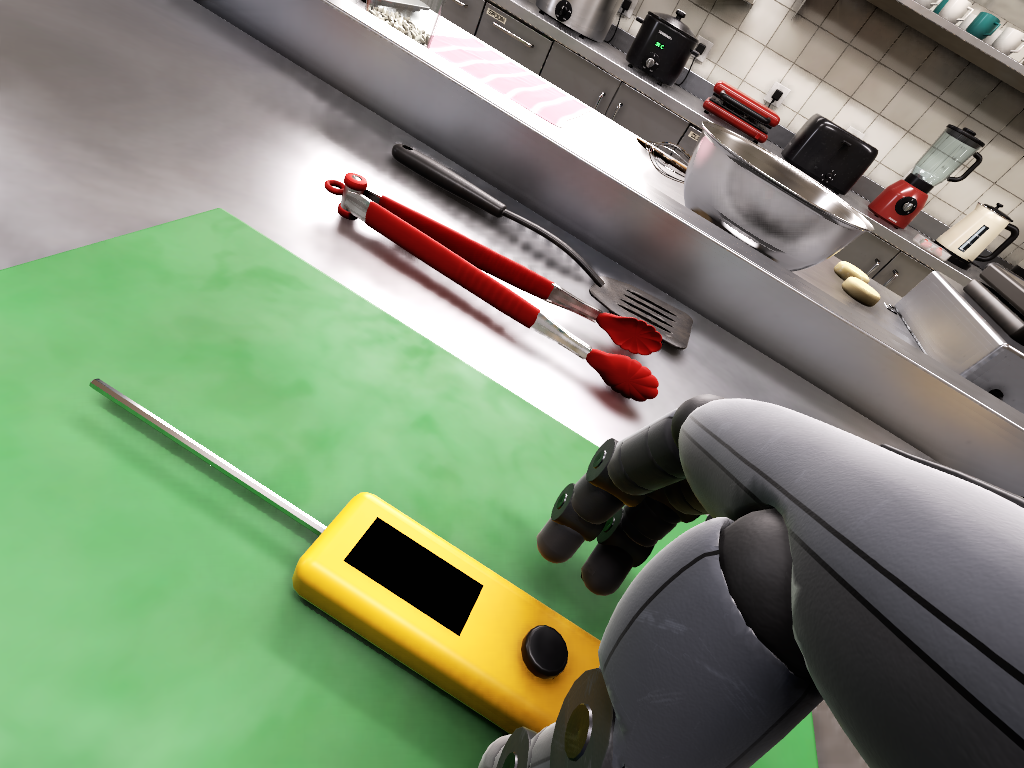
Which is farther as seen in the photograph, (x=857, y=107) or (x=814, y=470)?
(x=857, y=107)

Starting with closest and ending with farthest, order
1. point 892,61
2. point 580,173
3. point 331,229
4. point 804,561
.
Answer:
point 804,561 < point 331,229 < point 580,173 < point 892,61

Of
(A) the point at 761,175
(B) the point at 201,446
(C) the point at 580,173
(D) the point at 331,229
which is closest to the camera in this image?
(B) the point at 201,446

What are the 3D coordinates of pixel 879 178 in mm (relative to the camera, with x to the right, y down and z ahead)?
(1755, -981, 2414)

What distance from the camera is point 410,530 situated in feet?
0.599

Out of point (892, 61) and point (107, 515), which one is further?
point (892, 61)

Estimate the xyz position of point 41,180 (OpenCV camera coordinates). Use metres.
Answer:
(-0.255, -0.110, 0.274)

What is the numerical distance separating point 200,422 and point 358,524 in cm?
8.1

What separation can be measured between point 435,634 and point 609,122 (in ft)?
3.727

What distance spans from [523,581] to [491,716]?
0.181 feet

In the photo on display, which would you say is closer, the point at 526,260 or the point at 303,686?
the point at 303,686

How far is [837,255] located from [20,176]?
246.4cm

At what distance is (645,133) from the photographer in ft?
6.915

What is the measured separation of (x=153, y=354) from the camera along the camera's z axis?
212 millimetres

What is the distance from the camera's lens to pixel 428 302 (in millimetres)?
345

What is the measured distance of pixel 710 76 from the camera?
8.011 ft

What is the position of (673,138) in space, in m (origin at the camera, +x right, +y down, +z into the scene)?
(0.665, -1.011, 2.081)

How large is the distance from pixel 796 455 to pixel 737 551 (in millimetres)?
20

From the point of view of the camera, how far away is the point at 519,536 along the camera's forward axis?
0.739ft

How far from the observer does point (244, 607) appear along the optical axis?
6.38 inches

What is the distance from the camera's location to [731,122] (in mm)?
2076

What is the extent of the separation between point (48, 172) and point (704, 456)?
0.369m

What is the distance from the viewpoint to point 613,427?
1.096 feet
